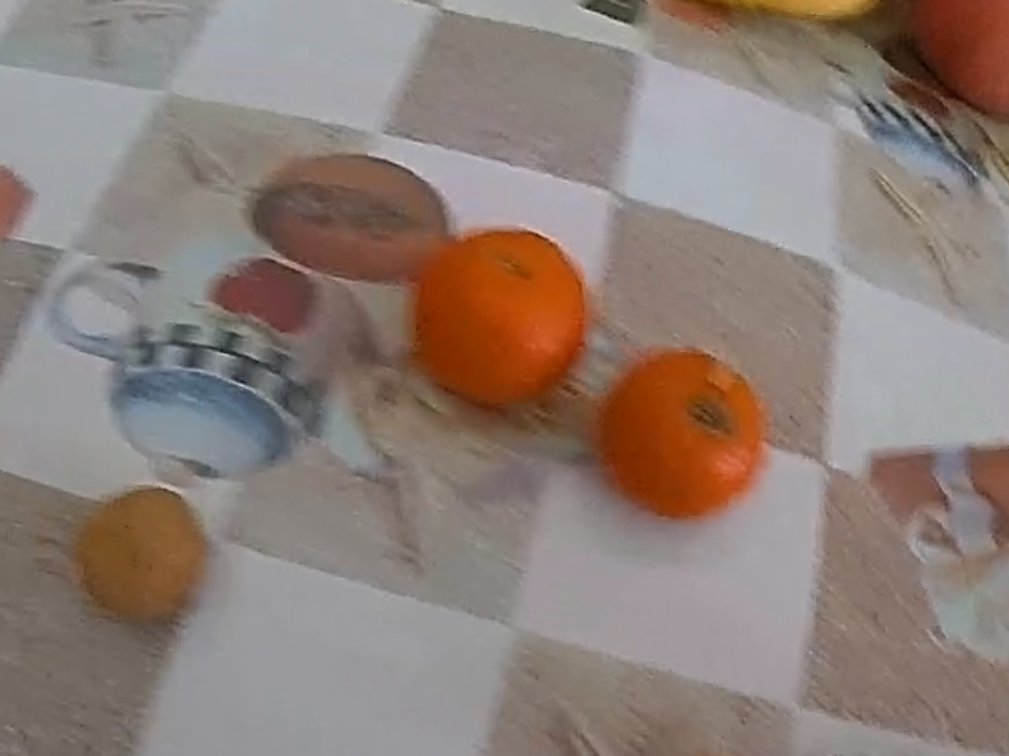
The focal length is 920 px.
What width must the gripper clear to close on the small brown fruit at (144, 544)? In m, please. Answer in a sentence.

The real-world width of the small brown fruit at (144, 544) is close to 0.026 m.

Give me the range from the camera to the small brown fruit at (144, 544). In m, please. Answer in a sentence.

In camera coordinates, the small brown fruit at (144, 544) has a depth of 0.171 m.

